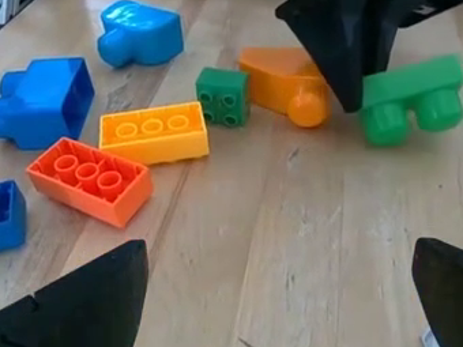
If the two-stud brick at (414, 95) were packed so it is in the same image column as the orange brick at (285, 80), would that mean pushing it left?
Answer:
Yes
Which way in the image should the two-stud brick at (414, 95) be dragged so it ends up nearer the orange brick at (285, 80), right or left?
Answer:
Left
